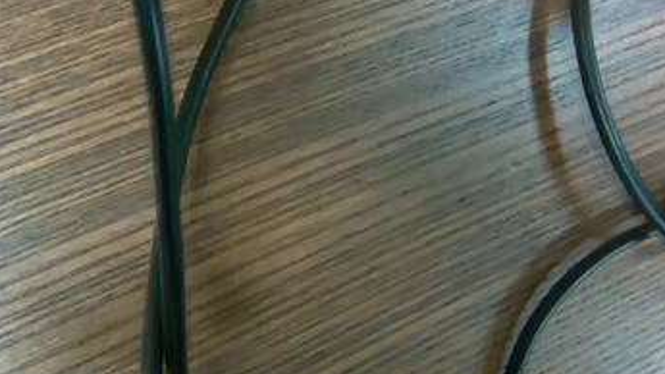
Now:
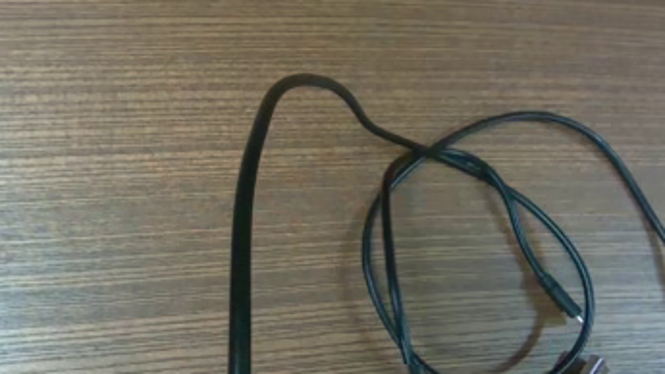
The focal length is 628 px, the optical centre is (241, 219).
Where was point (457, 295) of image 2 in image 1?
[53, 256]
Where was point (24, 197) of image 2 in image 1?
out of view
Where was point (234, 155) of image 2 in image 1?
out of view
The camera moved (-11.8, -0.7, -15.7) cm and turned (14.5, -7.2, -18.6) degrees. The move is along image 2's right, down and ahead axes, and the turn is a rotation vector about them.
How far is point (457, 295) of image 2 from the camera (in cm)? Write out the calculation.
Same point in image 1: (53, 256)
Lens distortion: small
Corrected for the turn = (53, 256) rotated by (-14.5, 7.2, 18.6) degrees = (103, 364)
Disparity in x = 103 - 457 = -354 px
Pixels from centre = 103 - 241 = -138 px
Depth = (focal length * move right - pixels from centre * move ahead) / disparity = (628 * (-11.8) - (-138) * (-15.7)) / (-354) = (-7410.4 - 2166.6) / (-354) = -9577 / (-354) = 27.1 cm
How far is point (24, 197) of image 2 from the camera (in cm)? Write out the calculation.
Same point in image 1: out of view, so can't triangulate
Depth by eye: about 25.1 cm
